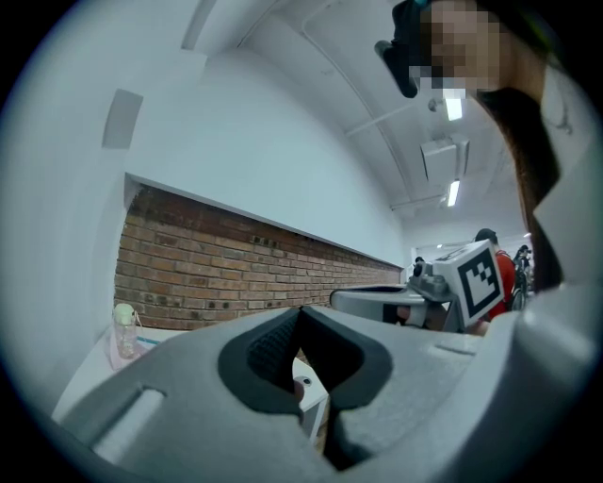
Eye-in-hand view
Question: From this vantage point, how far off is the surface at (344, 273)?
Answer: ~1.58 m

Question: Estimate the distance from the camera to the surface at (306, 205).
Answer: ~1.04 m

Question: What's the difference between how far the surface at (351, 249) is and how far the surface at (380, 317) is from the camera?
Answer: ~1.37 m

